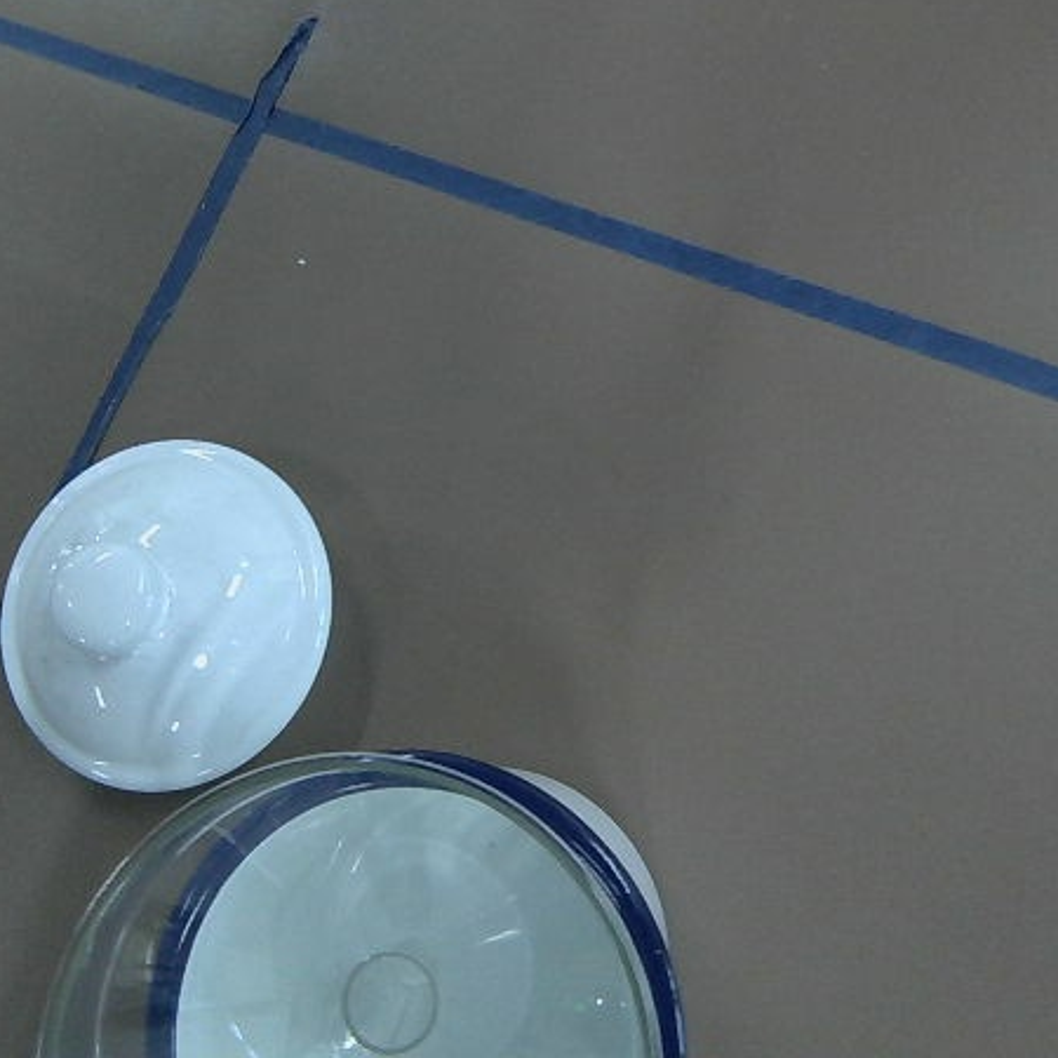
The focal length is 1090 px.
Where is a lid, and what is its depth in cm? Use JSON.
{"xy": [165, 605], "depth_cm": 31.1}
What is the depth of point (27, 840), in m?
0.343
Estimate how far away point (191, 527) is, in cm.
32.1
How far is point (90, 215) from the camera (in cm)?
38.4
